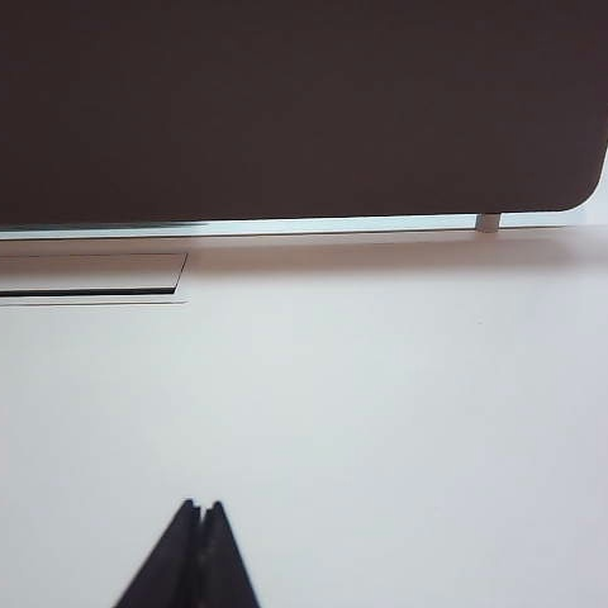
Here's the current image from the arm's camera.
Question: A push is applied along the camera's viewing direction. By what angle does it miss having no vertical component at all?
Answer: 28 deg

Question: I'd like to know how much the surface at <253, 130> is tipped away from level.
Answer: 84 deg

